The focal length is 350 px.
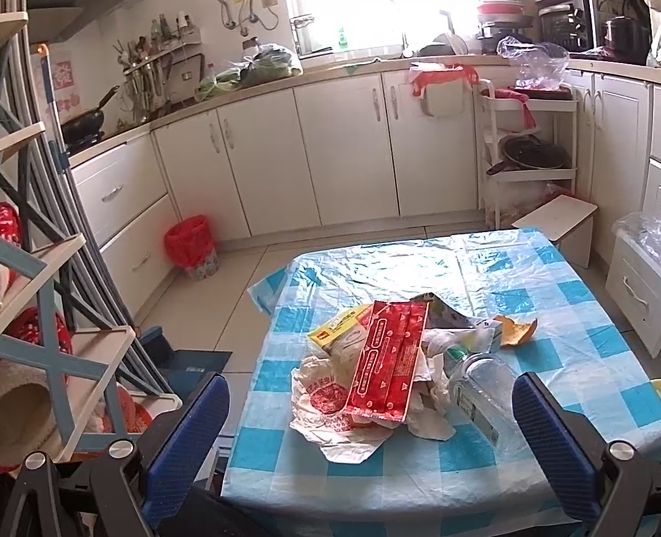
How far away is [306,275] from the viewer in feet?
2.121

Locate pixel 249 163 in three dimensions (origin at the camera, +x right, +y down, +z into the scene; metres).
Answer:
(-0.385, -0.485, 1.567)

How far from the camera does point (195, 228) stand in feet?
5.111

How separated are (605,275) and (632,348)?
15.04 inches

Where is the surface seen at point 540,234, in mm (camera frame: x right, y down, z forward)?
(412, -70, 606)

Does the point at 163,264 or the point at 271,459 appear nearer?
the point at 271,459

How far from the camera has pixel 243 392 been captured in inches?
39.19

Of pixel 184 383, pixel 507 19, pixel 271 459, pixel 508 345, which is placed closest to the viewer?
pixel 271 459

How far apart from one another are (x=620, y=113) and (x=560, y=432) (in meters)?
1.194

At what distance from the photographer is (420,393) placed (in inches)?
14.29

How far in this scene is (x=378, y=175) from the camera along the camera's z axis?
1.521 m

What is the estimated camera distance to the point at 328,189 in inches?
62.69

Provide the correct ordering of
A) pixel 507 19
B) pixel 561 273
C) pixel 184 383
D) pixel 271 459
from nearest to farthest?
pixel 271 459 < pixel 561 273 < pixel 184 383 < pixel 507 19

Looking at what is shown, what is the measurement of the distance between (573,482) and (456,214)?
1.616 m

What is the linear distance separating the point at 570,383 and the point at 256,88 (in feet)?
4.973

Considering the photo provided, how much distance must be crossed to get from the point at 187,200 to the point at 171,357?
0.943 m

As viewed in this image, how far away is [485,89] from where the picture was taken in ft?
3.572

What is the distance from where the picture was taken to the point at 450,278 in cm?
55.6

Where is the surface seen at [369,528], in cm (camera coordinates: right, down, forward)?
(3.1, 25.1, 27.2)

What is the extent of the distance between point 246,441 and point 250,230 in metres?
1.476

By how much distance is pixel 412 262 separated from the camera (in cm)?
61.6

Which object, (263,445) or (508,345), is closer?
(263,445)

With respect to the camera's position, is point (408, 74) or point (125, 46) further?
point (125, 46)
